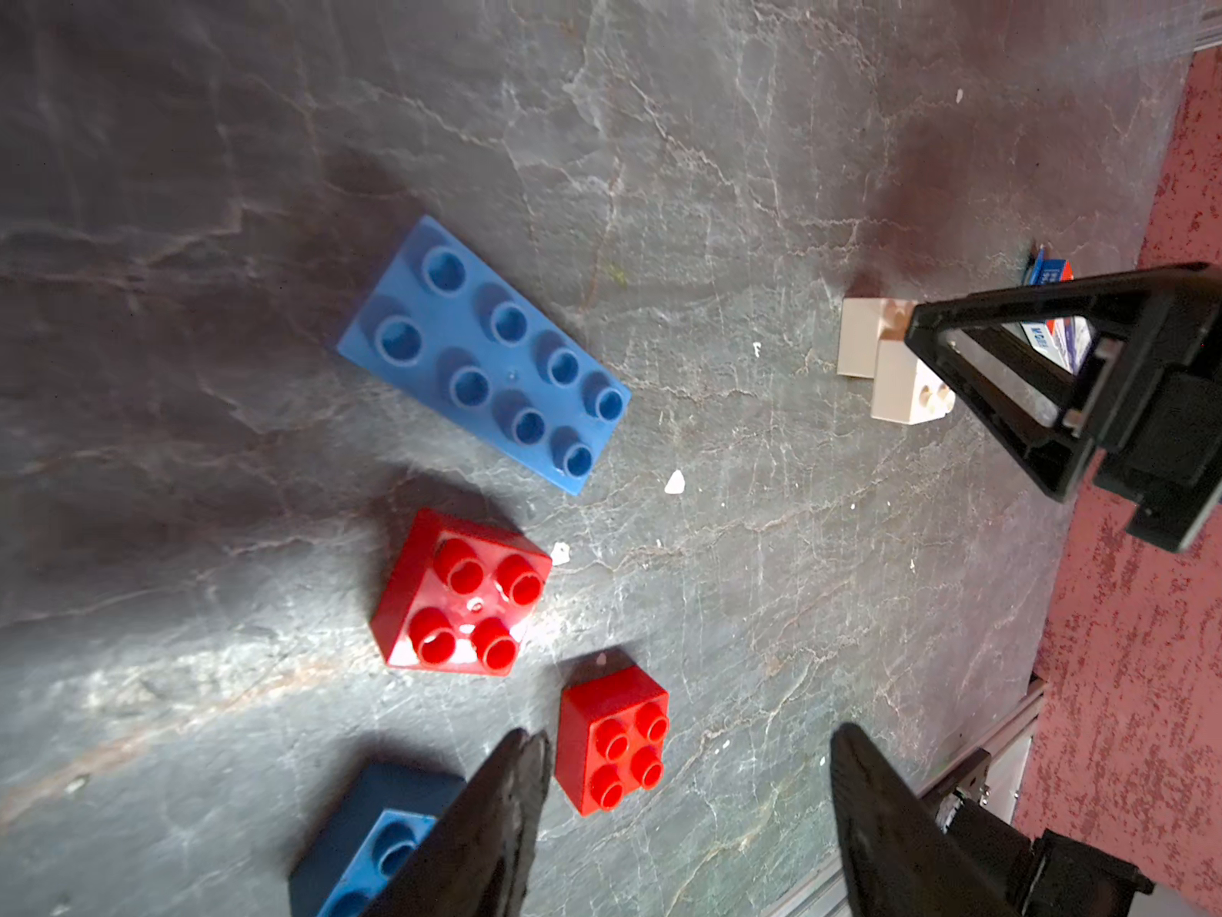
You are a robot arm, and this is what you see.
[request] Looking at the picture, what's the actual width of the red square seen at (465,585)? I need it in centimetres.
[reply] About 3.2 cm.
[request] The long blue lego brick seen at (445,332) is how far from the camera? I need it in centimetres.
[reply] About 11.2 cm.
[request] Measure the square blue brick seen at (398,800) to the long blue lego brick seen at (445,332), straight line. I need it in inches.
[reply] About 4.3 in.
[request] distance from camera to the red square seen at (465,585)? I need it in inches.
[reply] About 4.8 in.
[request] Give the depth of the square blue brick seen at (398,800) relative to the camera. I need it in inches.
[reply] About 5.1 in.
